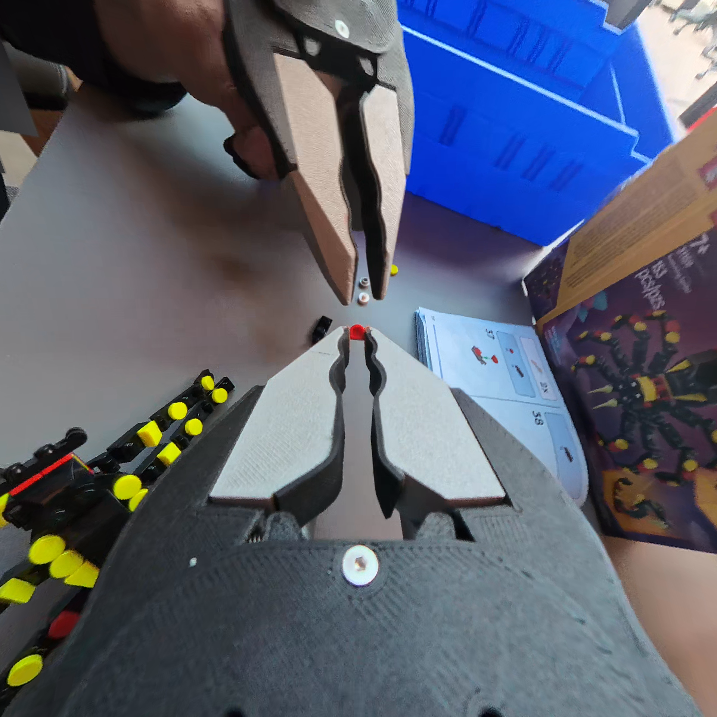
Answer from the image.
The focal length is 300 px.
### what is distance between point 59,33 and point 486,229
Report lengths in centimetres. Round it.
Roughly 35 cm

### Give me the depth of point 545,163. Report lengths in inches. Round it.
Roughly 9 in

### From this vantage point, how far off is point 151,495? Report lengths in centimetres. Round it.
Roughly 6 cm

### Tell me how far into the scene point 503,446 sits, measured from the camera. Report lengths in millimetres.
Roughly 76 mm

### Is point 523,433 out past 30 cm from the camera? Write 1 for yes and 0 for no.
0

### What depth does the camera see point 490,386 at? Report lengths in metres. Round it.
Roughly 0.20 m

